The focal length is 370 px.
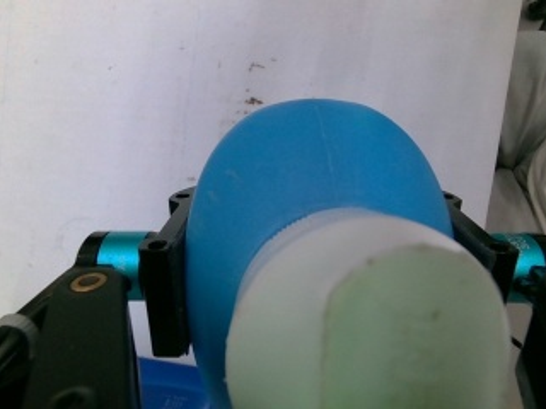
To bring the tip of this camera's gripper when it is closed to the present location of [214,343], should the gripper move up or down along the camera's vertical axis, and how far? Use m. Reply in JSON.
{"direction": "down", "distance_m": 0.023}

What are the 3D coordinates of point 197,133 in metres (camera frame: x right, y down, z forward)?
(-0.072, -0.068, 0.356)

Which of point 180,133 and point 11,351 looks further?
point 180,133

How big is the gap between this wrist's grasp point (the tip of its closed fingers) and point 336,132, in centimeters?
3.7

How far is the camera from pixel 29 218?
0.365 metres

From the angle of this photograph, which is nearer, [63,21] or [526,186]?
[63,21]

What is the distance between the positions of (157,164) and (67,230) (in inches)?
4.39

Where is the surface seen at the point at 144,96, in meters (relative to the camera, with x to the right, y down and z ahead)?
(-0.123, -0.104, 0.355)

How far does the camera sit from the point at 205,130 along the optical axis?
0.356 metres

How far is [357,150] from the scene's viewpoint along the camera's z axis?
8.4 cm

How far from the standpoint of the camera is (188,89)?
0.354 m

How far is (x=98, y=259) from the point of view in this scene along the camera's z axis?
0.282 feet

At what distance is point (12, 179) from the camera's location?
0.363 metres

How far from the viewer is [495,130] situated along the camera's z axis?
0.349 meters

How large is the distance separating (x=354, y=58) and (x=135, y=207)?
253mm

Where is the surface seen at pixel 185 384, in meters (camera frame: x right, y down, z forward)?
(-0.084, 0.172, 0.354)

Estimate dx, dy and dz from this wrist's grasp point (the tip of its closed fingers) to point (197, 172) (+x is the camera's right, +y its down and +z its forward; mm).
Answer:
(-84, -38, 245)

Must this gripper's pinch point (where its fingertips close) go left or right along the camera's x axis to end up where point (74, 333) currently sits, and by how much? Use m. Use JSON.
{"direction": "left", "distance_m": 0.044}

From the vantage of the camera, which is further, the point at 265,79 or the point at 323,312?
the point at 265,79

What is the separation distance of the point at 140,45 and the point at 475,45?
317 mm

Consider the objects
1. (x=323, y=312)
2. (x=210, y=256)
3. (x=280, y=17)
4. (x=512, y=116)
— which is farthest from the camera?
(x=512, y=116)

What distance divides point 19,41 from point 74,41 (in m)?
0.053

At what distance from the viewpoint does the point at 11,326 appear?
0.069m

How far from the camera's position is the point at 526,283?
0.278 ft

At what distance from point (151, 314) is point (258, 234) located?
0.032 metres

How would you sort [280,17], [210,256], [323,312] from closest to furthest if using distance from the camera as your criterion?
[323,312] < [210,256] < [280,17]

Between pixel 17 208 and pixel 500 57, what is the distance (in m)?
0.488
